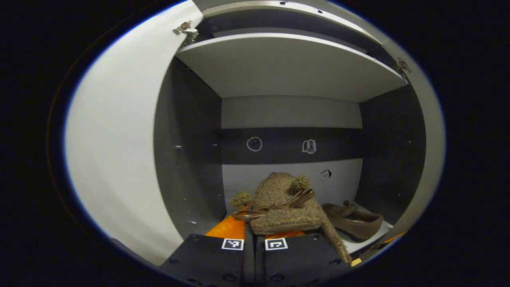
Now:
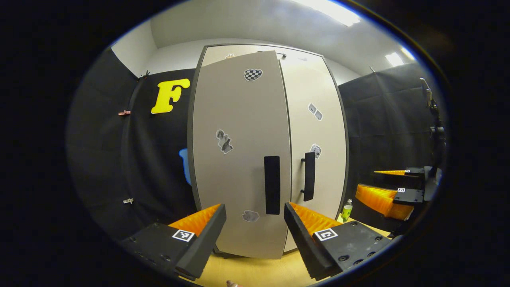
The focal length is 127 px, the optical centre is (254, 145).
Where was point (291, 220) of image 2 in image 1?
on the gripper
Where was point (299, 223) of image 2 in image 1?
on the gripper
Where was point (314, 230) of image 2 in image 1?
on the gripper
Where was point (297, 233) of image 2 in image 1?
on the gripper
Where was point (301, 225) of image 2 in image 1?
on the gripper
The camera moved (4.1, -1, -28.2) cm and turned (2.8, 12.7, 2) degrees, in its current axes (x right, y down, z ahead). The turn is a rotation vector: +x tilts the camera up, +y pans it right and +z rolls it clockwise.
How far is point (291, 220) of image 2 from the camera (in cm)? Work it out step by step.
Same point in image 1: it moves with the camera, so can't triangulate
Estimated depth ≈ 10.9 cm
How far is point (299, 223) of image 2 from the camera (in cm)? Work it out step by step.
Same point in image 1: it moves with the camera, so can't triangulate
Estimated depth ≈ 9.2 cm
